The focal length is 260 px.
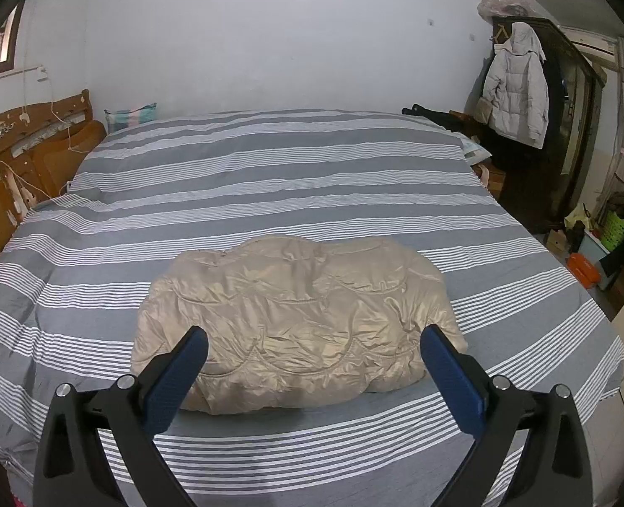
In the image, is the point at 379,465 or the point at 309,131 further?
the point at 309,131

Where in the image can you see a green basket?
(616, 229)

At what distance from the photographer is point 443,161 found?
1071 millimetres

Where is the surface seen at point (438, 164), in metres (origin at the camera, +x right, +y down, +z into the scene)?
(0.592, -0.420, 1.056)

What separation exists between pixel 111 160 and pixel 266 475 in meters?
1.330

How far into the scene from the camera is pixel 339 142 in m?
1.058

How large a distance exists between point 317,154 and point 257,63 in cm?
85.4

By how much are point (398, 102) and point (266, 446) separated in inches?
75.67

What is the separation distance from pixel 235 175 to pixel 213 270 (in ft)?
2.298

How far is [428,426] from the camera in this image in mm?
296

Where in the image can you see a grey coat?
[517,85]

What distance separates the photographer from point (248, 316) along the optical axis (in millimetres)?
311

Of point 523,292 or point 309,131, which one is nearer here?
point 523,292

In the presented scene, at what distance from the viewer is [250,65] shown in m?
1.238

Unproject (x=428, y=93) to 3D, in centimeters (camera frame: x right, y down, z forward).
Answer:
(83.7, -116.4, 146.4)

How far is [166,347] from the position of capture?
280mm

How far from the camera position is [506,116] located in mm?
1099

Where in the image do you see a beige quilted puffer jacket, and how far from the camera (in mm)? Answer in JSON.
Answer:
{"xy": [299, 319], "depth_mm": 313}

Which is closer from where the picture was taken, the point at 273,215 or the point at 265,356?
the point at 265,356

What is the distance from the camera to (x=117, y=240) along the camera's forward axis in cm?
63.5
